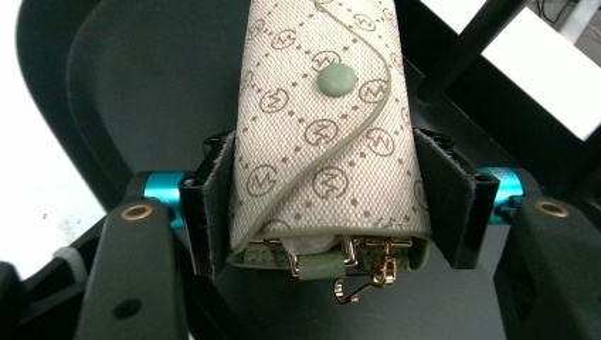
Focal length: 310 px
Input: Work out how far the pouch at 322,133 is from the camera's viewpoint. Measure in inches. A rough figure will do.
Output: 3 inches
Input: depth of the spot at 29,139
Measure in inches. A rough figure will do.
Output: 5 inches
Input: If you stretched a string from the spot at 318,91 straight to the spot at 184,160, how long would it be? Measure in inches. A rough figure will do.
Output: 3 inches
